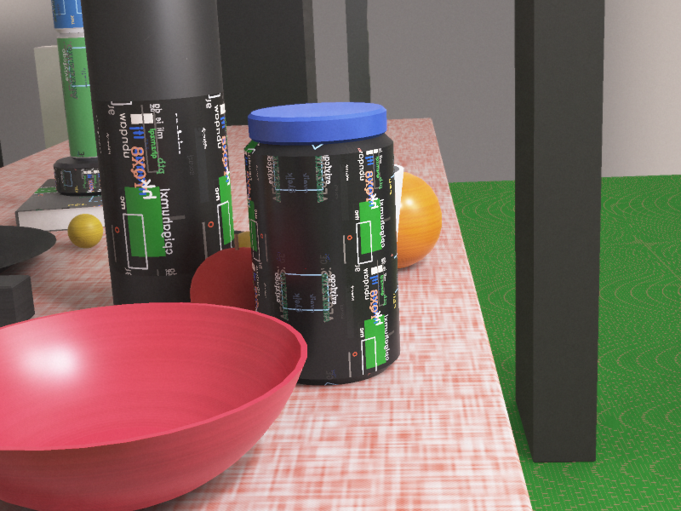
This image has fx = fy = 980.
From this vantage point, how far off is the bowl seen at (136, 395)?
~0.518 m
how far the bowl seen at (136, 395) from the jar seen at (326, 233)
~0.132 m
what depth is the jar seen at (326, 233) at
~0.526 m
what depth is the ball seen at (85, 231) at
~0.892 m
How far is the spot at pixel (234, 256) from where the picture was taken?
~0.615 m
